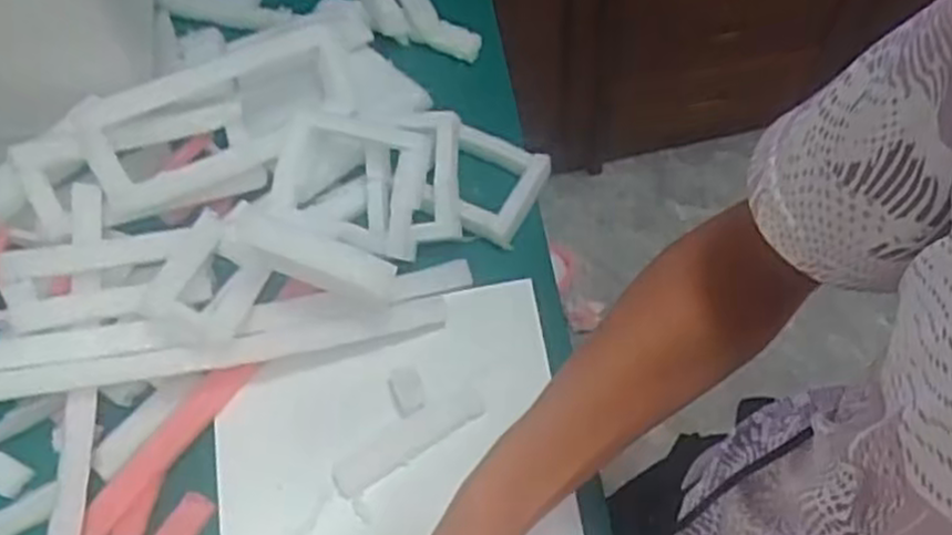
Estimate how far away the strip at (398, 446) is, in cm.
74.1
